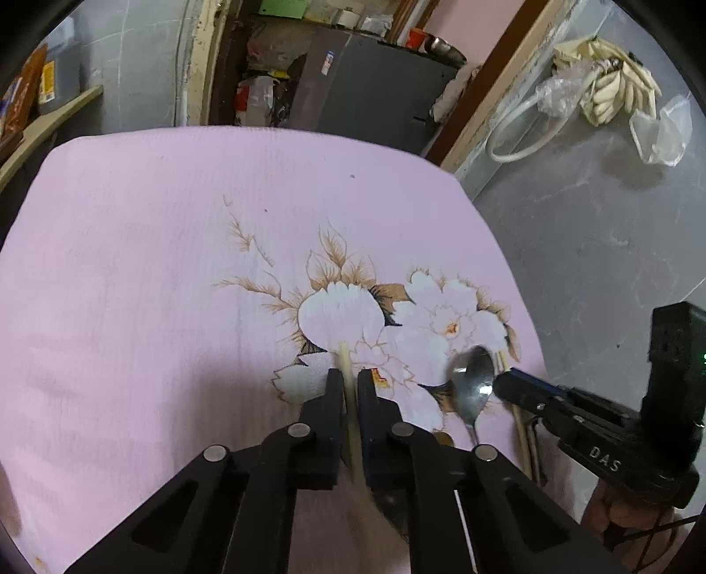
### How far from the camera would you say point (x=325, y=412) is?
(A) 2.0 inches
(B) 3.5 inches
B

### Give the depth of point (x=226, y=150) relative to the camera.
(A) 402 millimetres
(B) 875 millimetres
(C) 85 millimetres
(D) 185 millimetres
D

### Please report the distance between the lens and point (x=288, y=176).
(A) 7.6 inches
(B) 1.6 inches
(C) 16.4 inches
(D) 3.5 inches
A

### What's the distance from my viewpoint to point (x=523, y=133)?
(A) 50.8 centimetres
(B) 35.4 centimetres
A

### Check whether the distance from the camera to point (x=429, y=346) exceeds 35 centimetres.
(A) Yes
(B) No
B

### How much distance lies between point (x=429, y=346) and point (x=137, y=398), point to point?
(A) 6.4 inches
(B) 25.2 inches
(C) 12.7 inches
A

